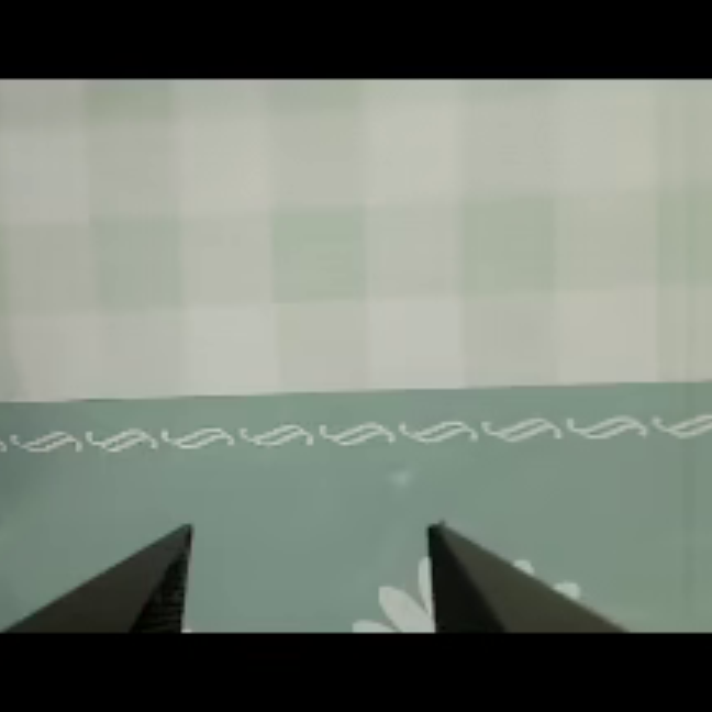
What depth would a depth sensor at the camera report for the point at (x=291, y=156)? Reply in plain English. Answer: The distance between the lens and the point at (x=291, y=156) is 13.1 inches.
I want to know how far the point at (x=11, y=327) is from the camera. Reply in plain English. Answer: The distance from the camera to the point at (x=11, y=327) is 13.3 inches.
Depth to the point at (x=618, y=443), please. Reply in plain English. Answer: The range from the camera to the point at (x=618, y=443) is 13.3 inches.
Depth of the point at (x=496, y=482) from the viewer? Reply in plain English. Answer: Looking through the camera, the point at (x=496, y=482) is about 13.3 inches away.
